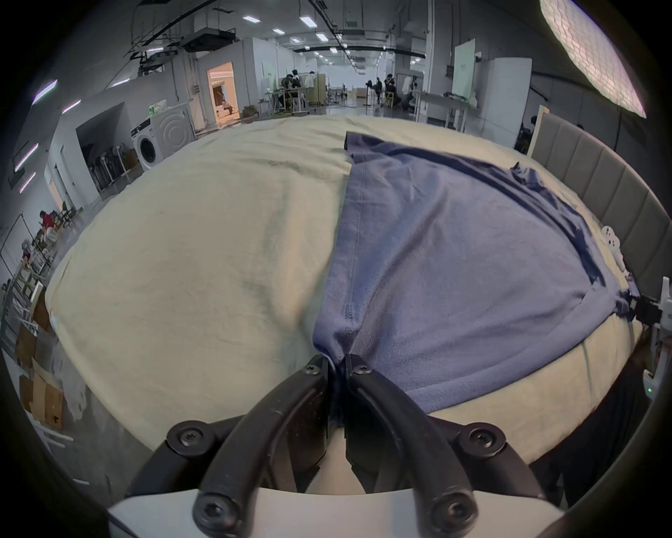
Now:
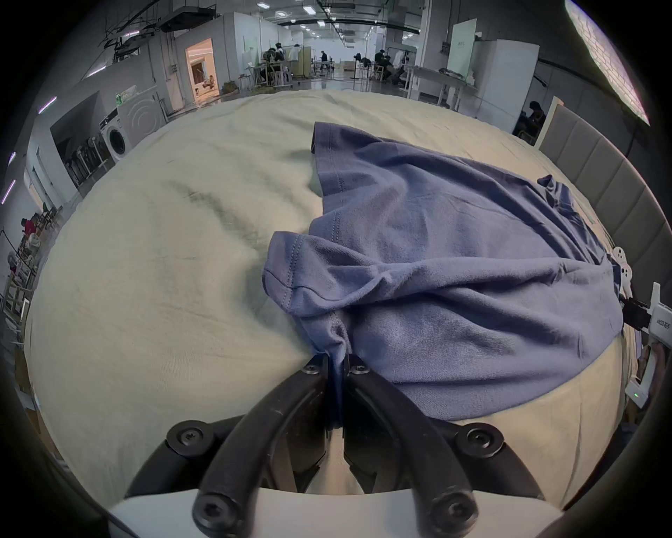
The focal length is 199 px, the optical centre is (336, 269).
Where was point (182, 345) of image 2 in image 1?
[284, 211]
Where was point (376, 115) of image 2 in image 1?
[385, 132]
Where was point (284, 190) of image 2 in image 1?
[335, 162]
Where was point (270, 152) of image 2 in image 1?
[319, 148]
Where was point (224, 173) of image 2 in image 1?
[292, 156]
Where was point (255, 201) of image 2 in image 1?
[319, 165]
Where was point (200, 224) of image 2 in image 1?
[285, 173]
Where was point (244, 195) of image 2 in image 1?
[311, 163]
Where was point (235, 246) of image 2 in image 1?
[313, 179]
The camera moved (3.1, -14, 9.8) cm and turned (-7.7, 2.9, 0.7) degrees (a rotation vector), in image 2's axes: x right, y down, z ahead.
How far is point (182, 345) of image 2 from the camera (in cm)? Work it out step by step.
In image 1: (284, 211)
Lens distortion: too large to triangulate
Estimated depth ≈ 9.8 cm
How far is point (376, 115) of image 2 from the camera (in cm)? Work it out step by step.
In image 1: (385, 132)
Lens distortion: too large to triangulate
Estimated depth ≈ 33.9 cm
